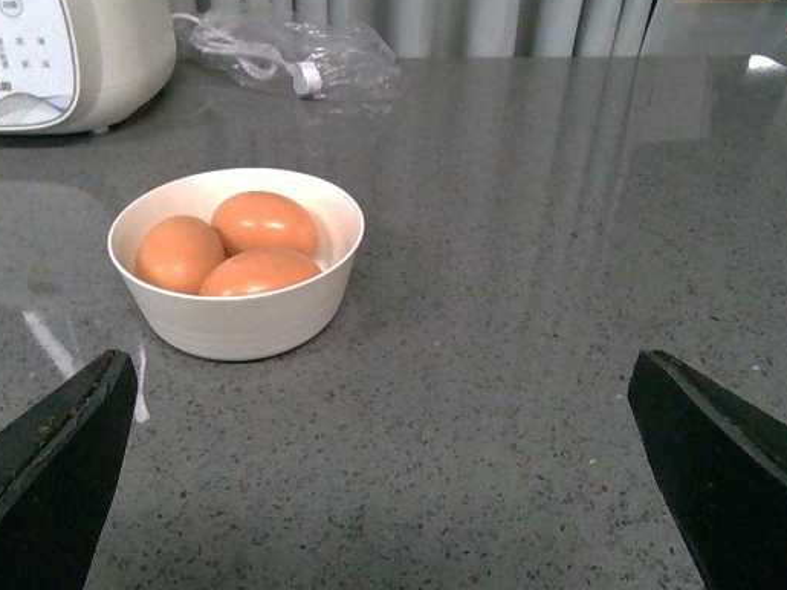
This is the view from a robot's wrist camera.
### To pick up the white bowl, how wide is it across in cm? Round it.
Approximately 10cm.

### Next, the distance between the white bowl at (257, 326) and the orange-brown egg at (254, 219). Report lengths in cm. Round it.
That's roughly 7cm.

